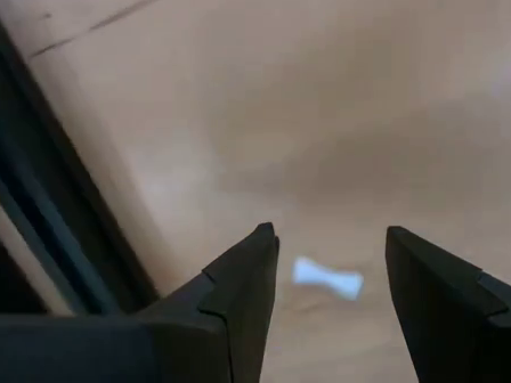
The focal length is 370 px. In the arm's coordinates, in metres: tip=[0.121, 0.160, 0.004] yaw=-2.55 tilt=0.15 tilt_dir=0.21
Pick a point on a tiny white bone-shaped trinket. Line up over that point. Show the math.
Tiny white bone-shaped trinket: at (329, 277)
Going straight down, the gripper lands at: (339, 222)
Offset right in the picture ≈ -0.003 m
Offset up in the picture ≈ -0.022 m
Picture right, in the arm's axes = (cos(yaw), sin(yaw)) = (cos(-2.55), sin(-2.55)) = (-0.830, -0.558)
Picture up, in the arm's axes = (-sin(yaw), cos(yaw)) = (0.558, -0.830)
Move = offset right × picture right + offset up × picture up = -0.003 × (-0.830, -0.558) + (-0.022) × (0.558, -0.830) = (-0.010, 0.020) m
Goal = tip + move = (0.121, 0.160) + (-0.010, 0.020) = (0.111, 0.180) m
Length of the move = √((-0.010)² + 0.020²) = 0.022 m
Lined up to begin with (within 0.02 m)? 0.022 ≥ 0.02, so no
